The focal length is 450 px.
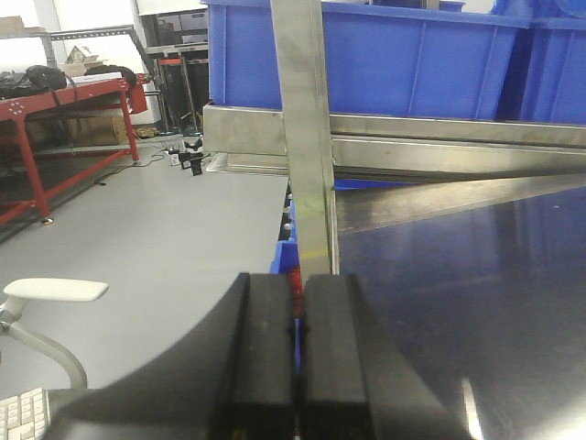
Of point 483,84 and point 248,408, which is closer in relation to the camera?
point 248,408

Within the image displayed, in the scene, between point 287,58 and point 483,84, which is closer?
point 287,58

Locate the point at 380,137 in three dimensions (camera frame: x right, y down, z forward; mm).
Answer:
(142, -91, 660)

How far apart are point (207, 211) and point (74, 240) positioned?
689 millimetres

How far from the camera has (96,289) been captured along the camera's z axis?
95.2cm

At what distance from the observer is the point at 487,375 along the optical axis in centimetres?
29.4

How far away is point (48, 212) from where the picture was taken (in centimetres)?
275.0

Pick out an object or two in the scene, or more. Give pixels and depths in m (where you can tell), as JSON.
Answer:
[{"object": "steel post", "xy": [307, 138], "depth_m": 0.624}, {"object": "red-framed table", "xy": [84, 93]}]

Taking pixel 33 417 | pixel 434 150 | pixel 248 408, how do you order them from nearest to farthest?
pixel 248 408 < pixel 434 150 < pixel 33 417

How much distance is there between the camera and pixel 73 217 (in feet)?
8.693

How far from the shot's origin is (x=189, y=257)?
6.825 feet

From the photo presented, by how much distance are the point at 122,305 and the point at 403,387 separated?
187.9 cm

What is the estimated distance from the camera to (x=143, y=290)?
185.3 centimetres

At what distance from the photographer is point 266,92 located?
68.9 cm

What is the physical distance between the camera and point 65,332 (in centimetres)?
172.8

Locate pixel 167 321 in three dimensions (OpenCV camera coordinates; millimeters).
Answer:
(-425, 447, 1684)

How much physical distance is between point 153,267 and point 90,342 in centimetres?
41.7

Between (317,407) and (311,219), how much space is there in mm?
589
